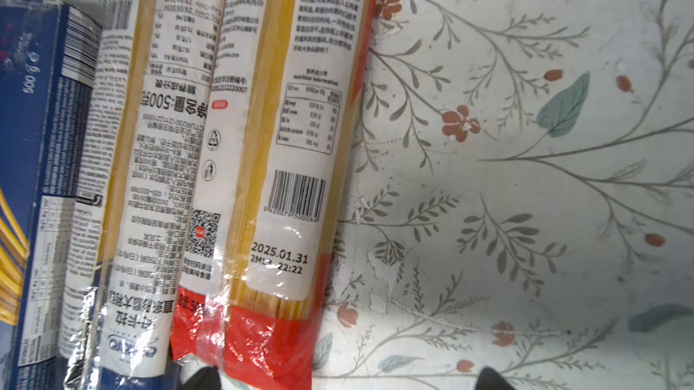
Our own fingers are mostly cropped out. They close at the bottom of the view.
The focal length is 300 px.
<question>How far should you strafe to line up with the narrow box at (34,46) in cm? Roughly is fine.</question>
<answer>Left: 18 centimeters.</answer>
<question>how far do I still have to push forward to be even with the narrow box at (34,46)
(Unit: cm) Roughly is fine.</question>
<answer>14 centimeters.</answer>
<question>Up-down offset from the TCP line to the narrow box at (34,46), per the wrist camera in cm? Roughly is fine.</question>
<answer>Up: 9 centimeters.</answer>
